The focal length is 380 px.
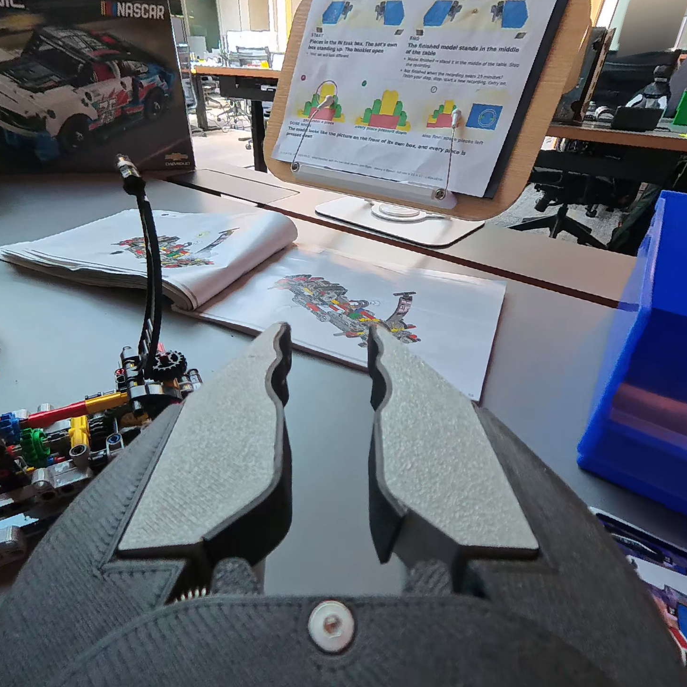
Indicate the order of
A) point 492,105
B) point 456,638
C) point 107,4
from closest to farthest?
point 456,638, point 492,105, point 107,4

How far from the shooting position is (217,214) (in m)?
0.490

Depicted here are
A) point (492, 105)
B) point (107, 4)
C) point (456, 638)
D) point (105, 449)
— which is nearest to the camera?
point (456, 638)

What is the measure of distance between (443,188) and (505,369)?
22.5cm

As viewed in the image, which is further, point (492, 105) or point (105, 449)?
point (492, 105)

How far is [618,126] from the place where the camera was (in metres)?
1.371

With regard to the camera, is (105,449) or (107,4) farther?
(107,4)

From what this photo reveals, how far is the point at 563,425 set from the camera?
25.2 centimetres

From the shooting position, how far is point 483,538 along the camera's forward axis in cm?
6.4

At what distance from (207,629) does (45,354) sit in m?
0.315

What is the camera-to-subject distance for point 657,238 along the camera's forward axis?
0.256m

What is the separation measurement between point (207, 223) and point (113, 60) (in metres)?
0.446

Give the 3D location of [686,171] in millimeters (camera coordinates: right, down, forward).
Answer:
(1233, -612, 1465)

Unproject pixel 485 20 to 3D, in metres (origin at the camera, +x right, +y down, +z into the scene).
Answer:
(0.146, -0.334, 0.424)

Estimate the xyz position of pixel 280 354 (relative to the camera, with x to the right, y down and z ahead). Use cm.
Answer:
(-1.9, 0.4, 11.4)

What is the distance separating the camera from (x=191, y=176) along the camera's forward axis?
74.8 centimetres

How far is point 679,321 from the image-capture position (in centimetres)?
37.3

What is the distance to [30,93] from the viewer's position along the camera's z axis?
0.641 m

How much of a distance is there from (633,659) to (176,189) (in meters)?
0.763

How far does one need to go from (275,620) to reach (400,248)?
47.9cm

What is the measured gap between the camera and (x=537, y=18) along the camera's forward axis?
40.5 cm

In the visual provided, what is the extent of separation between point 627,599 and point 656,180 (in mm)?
1803
